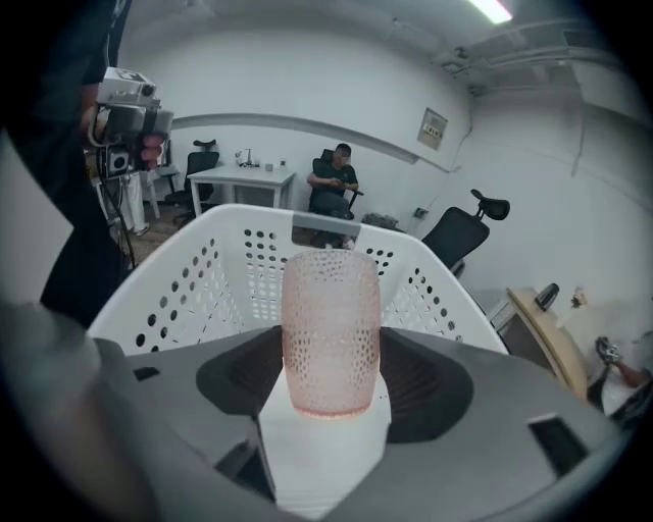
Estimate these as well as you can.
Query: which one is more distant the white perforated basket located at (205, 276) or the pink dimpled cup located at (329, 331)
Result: the white perforated basket
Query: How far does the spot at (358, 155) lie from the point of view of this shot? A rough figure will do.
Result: 2013 millimetres
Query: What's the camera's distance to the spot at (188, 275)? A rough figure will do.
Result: 105 millimetres
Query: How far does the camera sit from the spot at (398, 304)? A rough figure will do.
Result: 203 millimetres
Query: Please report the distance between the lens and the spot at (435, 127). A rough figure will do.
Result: 1689 millimetres
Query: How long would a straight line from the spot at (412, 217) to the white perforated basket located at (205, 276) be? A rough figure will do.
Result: 3115 millimetres
